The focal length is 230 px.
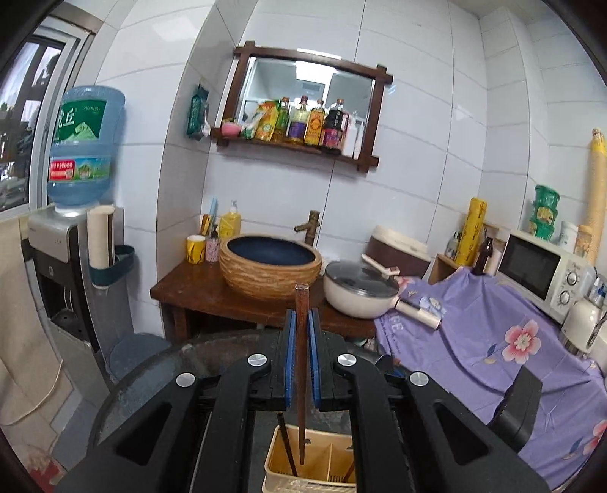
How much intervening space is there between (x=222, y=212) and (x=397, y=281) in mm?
858

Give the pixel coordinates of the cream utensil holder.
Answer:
(330, 474)

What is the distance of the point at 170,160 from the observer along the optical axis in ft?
2.179

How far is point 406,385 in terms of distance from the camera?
6.1 cm

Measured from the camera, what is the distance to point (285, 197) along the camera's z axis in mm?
1067

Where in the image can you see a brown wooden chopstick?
[302, 379]

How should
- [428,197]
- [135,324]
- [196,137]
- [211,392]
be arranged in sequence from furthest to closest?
1. [428,197]
2. [135,324]
3. [196,137]
4. [211,392]

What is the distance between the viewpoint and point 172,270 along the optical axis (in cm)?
84.4

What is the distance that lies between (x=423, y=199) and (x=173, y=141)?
3.847ft

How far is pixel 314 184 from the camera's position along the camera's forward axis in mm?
1054

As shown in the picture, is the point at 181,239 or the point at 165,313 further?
the point at 181,239

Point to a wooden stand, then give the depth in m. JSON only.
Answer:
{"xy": [197, 292], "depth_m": 0.748}

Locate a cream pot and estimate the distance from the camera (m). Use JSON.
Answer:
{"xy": [357, 296], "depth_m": 0.728}

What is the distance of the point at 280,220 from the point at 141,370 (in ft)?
2.867

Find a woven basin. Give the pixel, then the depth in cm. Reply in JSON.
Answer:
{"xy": [271, 269], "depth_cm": 70.5}

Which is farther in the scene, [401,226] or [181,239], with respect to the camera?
[401,226]

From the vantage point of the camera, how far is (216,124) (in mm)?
934

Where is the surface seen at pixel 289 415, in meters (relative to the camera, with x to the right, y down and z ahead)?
(-0.027, 0.318, 0.384)

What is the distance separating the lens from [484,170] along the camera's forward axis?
1.005m

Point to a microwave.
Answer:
(543, 269)

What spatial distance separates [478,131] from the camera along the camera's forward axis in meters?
0.950

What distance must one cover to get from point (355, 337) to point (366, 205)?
24.98 inches

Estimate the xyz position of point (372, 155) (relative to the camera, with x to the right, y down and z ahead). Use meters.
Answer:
(0.333, -0.478, 1.013)
